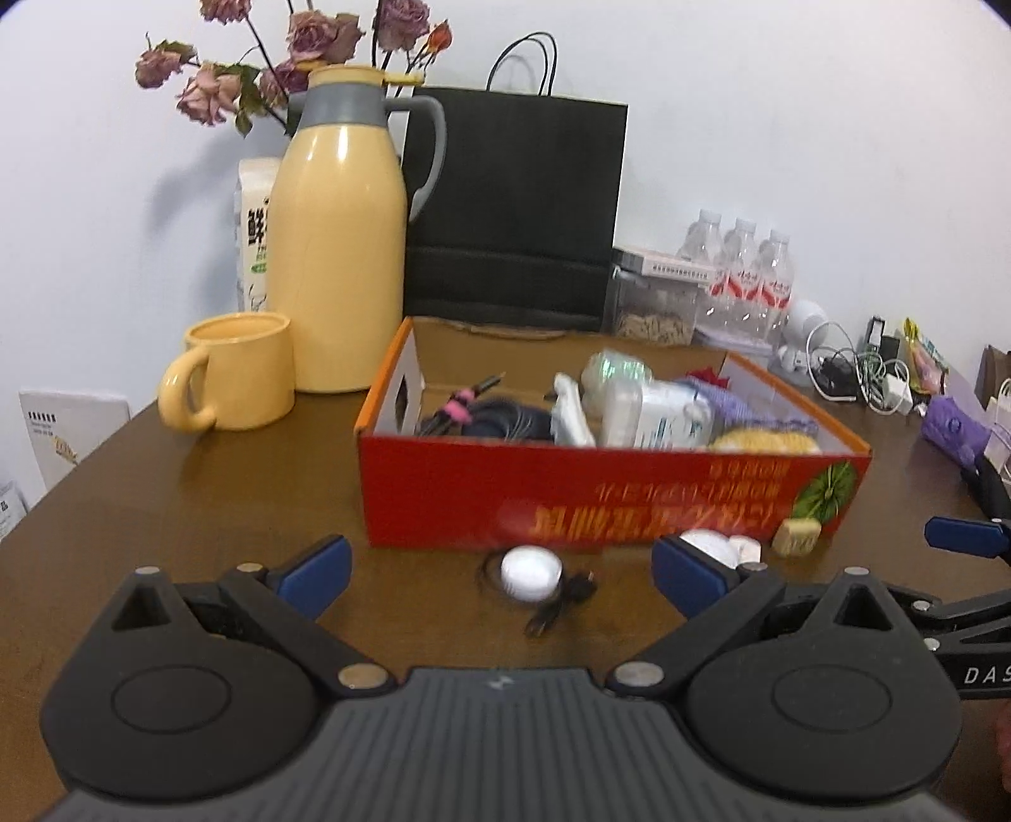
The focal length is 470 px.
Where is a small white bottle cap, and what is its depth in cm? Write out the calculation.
Location: (531, 572)
Endpoints: (500, 574), (561, 574)
Span in pixels = 561 - 500 = 61 px
Real span ≈ 3.0 cm
Depth = focal length * real span / span in pixels = 470 * 3.0 / 61 = 23.1 cm
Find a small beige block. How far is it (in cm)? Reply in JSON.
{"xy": [795, 537], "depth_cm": 25.3}
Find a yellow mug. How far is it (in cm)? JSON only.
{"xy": [237, 367], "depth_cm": 32.3}
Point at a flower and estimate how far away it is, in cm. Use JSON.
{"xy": [208, 92], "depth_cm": 31.5}
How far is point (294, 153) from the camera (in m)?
0.34
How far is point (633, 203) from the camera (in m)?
0.60
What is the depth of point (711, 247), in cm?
60.0
